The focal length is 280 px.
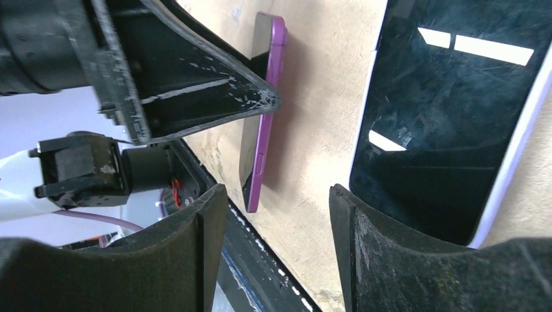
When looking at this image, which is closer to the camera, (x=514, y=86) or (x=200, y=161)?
(x=514, y=86)

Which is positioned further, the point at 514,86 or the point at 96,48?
the point at 96,48

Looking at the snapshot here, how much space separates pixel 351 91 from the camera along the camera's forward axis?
0.178m

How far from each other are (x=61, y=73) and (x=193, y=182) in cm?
22.3

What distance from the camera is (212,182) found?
0.342m

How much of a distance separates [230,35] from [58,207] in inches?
10.71

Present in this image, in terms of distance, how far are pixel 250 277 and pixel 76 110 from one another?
514mm

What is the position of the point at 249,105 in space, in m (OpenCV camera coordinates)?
(-0.019, -0.032, 0.166)

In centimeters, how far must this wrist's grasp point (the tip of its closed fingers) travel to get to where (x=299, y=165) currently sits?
7.5

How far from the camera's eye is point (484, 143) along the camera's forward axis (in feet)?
0.381

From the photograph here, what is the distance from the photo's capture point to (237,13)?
26.1cm

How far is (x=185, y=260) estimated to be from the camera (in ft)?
0.273

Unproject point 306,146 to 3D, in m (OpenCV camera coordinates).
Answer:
(0.019, -0.011, 0.214)

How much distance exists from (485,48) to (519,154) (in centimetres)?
4.4

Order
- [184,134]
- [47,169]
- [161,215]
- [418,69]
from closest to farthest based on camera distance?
1. [418,69]
2. [184,134]
3. [47,169]
4. [161,215]

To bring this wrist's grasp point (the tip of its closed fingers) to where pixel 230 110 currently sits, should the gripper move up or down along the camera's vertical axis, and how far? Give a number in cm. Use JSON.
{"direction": "up", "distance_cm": 4.4}

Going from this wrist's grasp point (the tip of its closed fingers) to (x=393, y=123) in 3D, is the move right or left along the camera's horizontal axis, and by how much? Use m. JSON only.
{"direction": "right", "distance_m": 0.060}

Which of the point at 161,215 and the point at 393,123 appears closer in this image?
the point at 393,123

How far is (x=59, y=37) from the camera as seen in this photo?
0.464ft

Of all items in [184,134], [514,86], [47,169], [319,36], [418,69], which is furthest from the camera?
[47,169]

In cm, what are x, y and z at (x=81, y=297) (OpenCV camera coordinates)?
(-3.2, 2.2, 4.5)

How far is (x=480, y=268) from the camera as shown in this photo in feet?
0.135

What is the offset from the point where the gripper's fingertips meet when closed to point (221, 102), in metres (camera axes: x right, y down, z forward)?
(-0.032, -0.048, 0.011)

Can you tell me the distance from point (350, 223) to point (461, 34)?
0.304ft

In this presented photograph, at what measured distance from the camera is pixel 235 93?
161 mm

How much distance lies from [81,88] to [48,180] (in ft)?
1.092

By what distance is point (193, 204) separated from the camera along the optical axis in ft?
0.368
